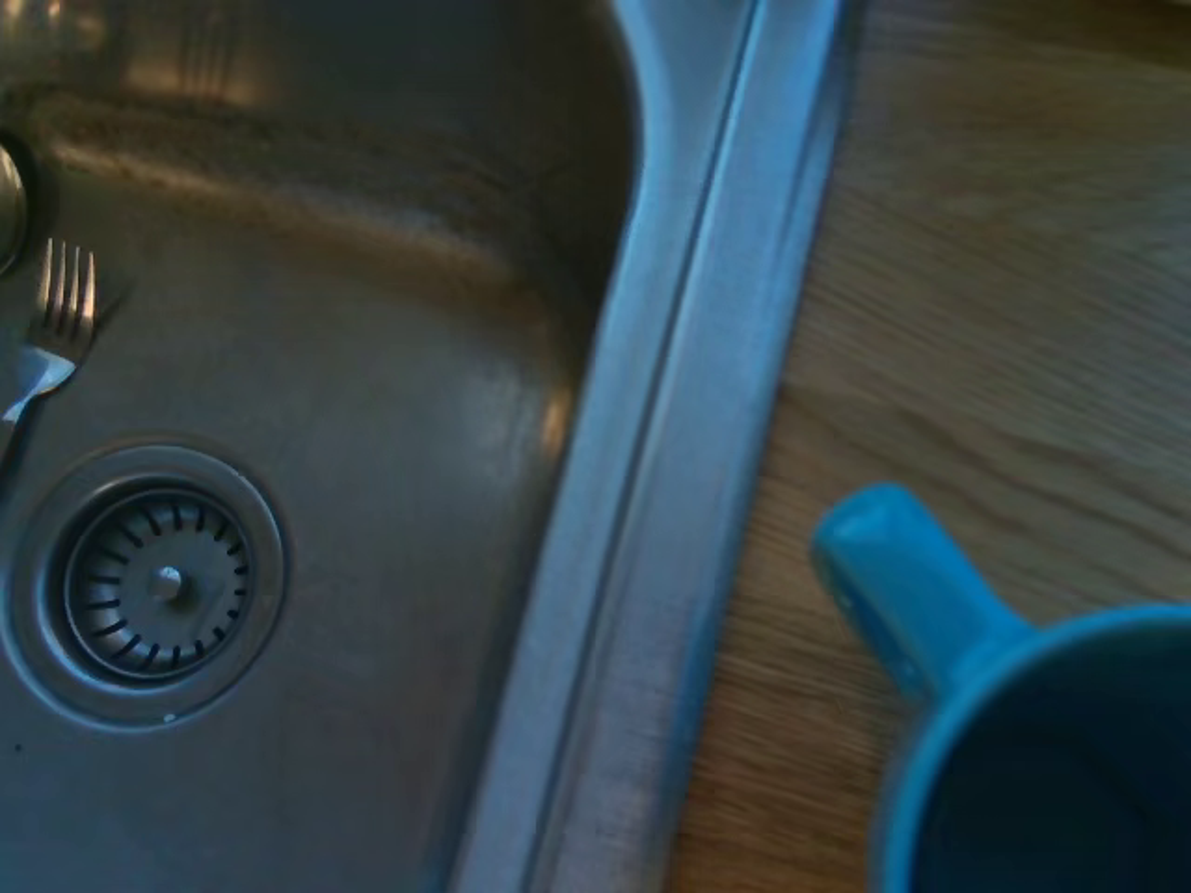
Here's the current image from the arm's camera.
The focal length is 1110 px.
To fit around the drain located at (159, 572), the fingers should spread 7.8 centimetres.
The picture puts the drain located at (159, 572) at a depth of 46.0 centimetres.
